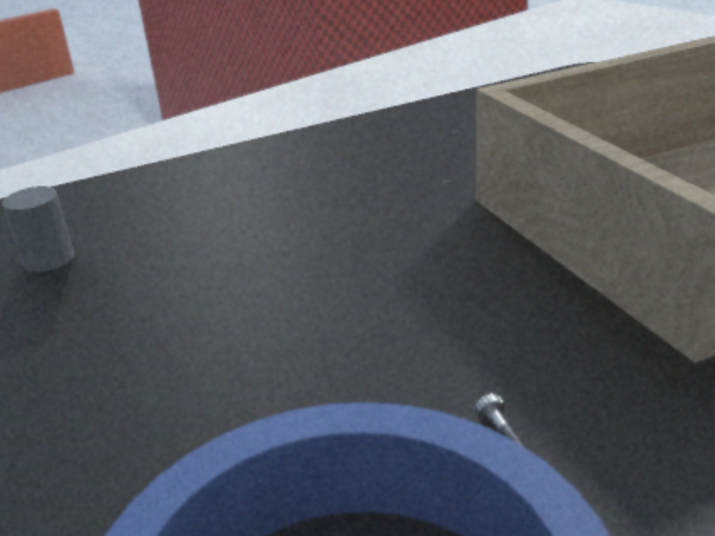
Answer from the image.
Which is closer to the camera if you compare the tray at (x=712, y=141) and the bolt at (x=494, y=416)? -> The bolt
Depth reading at the cylinder at (x=39, y=228)? -> 0.281 metres
How far back from the lens is the spot at pixel (x=513, y=397)? -> 0.214 metres
